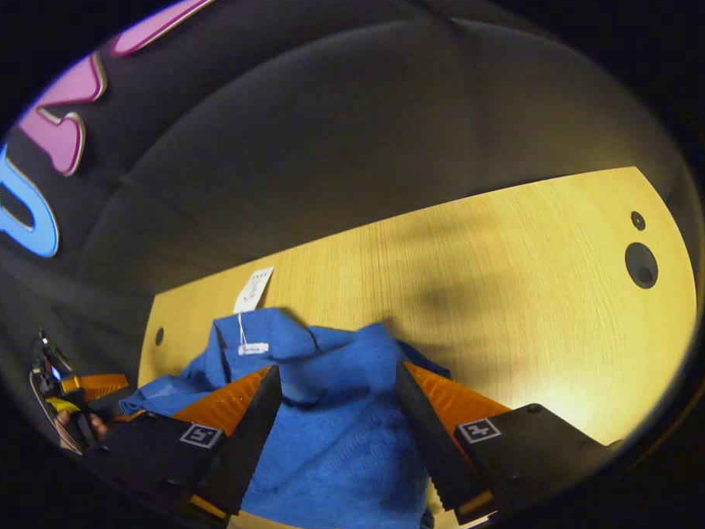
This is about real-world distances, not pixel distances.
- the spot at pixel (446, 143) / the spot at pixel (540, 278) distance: 6.8 inches
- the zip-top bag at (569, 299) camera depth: no zip-top bag in this image
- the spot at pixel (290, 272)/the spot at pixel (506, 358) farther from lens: the spot at pixel (290, 272)
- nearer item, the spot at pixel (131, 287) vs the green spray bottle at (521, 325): green spray bottle not visible
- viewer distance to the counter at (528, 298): 7.1 inches
